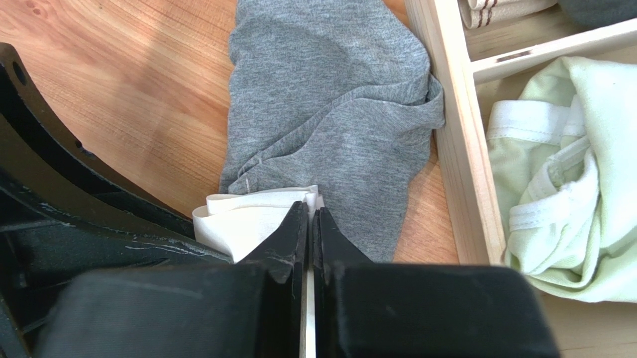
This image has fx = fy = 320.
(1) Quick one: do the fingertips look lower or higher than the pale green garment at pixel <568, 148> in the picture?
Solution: Lower
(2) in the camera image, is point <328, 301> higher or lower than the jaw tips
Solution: Lower
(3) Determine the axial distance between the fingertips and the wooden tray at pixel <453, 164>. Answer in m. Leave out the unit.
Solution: 0.006
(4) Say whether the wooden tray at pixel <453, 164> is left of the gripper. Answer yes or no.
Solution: No
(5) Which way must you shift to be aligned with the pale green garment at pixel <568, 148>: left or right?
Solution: right
